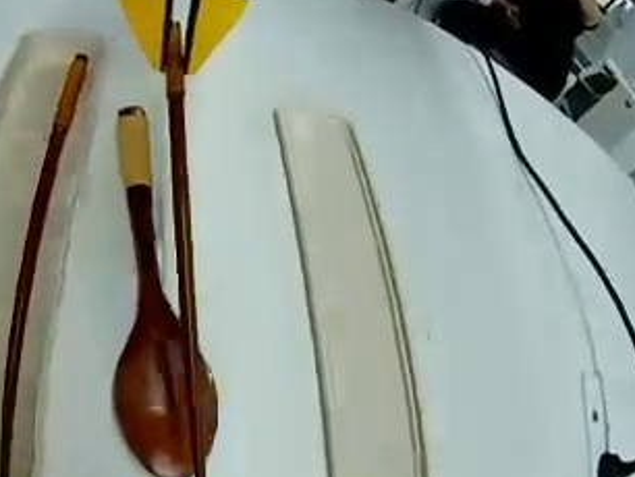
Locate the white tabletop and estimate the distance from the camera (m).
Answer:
[503, 432], 0.235 m

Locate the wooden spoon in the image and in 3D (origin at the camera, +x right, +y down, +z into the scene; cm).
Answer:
(160, 401), at (-5.5, 5.8, 14.1)

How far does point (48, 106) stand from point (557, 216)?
45.5cm

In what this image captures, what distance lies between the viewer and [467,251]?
294mm

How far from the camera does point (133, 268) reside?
0.173 metres

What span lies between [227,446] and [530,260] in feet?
0.959

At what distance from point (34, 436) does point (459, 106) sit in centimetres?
43.3

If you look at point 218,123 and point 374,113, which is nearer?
point 218,123

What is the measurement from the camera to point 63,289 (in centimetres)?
15.2

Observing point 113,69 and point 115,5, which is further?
point 115,5

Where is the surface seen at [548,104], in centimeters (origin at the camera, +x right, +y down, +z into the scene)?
(39.5, -23.0, 63.3)

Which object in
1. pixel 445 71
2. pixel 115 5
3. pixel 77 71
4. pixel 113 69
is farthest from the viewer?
pixel 445 71

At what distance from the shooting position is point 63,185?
174 millimetres

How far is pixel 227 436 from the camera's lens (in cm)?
15.7

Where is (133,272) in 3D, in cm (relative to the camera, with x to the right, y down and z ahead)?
(-7.7, 1.3, 17.2)

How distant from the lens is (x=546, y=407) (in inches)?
10.58

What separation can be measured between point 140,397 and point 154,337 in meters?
0.024

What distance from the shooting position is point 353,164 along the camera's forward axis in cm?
27.6

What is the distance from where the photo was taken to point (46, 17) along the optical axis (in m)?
0.227
